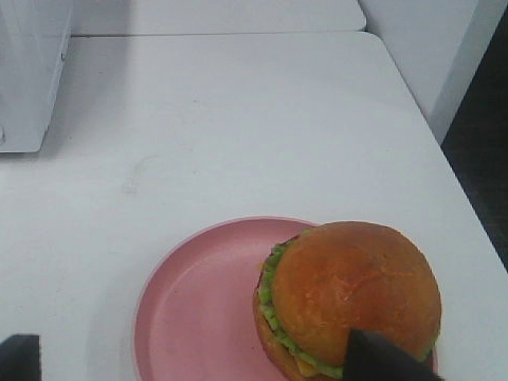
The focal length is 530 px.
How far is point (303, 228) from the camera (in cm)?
42.9
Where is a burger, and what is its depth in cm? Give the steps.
Location: (345, 287)
Edges: (259, 334), (432, 271)
Apparent size = sqrt((432 - 259)^2 + (334 - 271)^2) = 184 px
Real size ≈ 11.7 cm
Depth = focal length * real size / apparent size = 530 * 11.7 / 184 = 33.7 cm
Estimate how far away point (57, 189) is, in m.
0.500
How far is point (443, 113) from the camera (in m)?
0.576
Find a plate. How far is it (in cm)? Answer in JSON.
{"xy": [202, 370], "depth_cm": 37.6}
